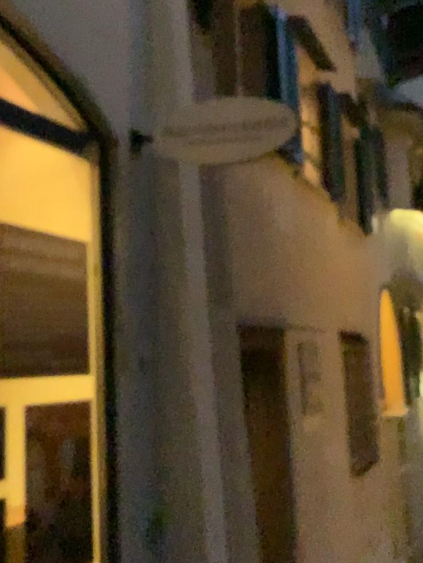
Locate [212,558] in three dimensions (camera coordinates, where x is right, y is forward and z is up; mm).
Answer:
(5, 4076, -1187)

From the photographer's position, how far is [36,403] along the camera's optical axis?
10.4 ft

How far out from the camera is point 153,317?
395cm

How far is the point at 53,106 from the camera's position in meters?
3.38

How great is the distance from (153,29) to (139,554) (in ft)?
7.45

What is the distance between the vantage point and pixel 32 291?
3.24 metres

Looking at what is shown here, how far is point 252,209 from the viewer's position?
482 cm

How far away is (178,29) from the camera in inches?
168

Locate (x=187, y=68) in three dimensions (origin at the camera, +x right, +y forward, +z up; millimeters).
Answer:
(-112, 4287, 999)

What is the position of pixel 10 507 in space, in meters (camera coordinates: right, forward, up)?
(-0.63, 2.93, -0.71)

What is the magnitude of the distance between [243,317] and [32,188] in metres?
1.31

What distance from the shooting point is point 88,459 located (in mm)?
3525

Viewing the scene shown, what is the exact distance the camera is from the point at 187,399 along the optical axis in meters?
4.07

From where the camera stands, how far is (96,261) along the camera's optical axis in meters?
3.68
